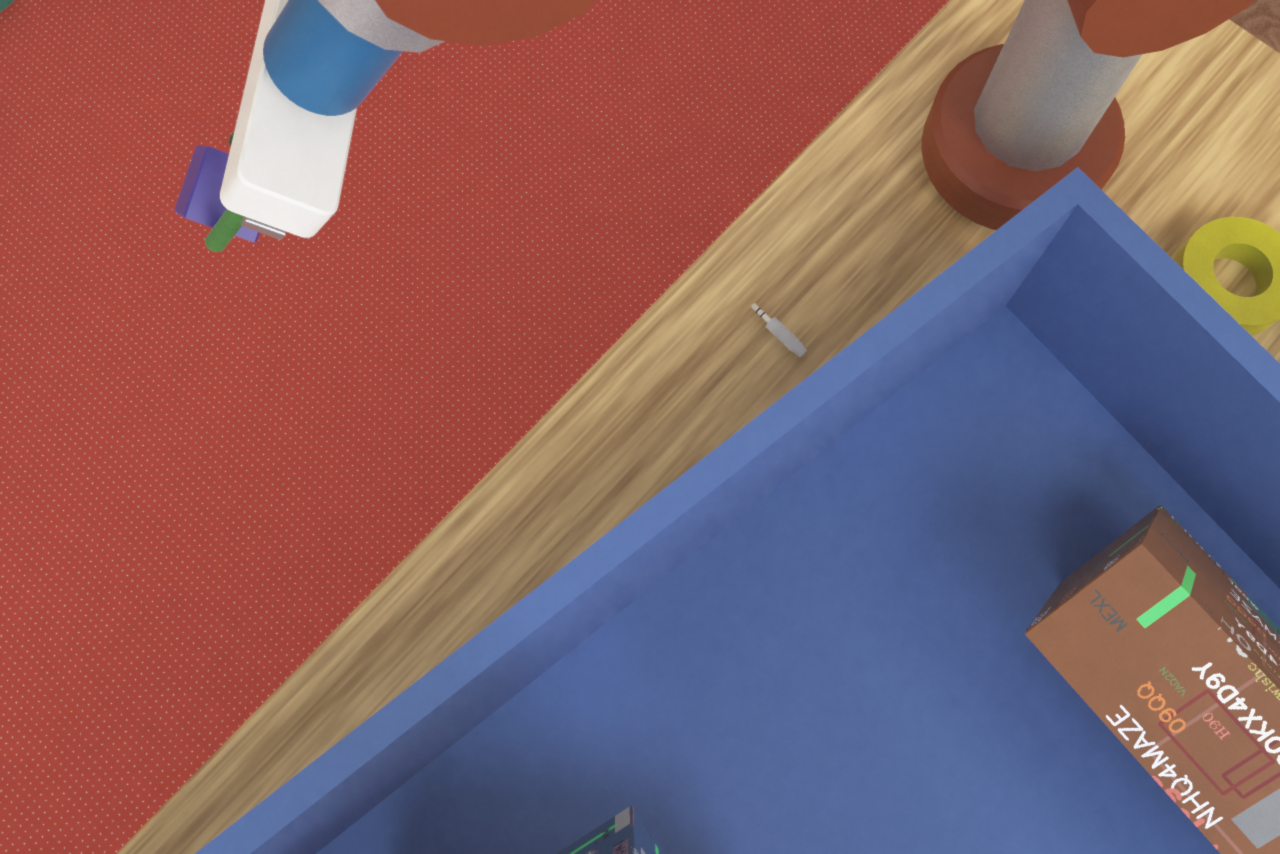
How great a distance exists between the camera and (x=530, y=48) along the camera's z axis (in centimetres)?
179.5

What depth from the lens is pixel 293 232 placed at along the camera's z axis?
0.479 m

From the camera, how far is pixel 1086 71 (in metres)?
0.562

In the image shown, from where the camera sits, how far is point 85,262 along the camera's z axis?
5.560ft

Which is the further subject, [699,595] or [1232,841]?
[699,595]

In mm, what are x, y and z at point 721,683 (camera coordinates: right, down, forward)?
(41, 129, 599)

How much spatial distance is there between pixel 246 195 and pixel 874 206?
36.5cm

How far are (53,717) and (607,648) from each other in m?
1.181

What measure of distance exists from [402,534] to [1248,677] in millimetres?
1222

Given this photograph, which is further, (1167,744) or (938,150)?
(938,150)

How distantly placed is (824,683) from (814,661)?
0.012m

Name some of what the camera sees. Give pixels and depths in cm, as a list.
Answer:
- plug (781, 332): 65.1 cm

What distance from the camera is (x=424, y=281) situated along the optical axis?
1.681 m

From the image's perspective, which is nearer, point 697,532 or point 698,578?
point 697,532

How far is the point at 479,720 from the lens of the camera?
1.922 ft

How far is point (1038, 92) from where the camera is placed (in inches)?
23.18

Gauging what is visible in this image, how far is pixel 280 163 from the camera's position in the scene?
460 millimetres

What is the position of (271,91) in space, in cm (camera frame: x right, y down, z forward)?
(-14.4, -13.1, 46.6)
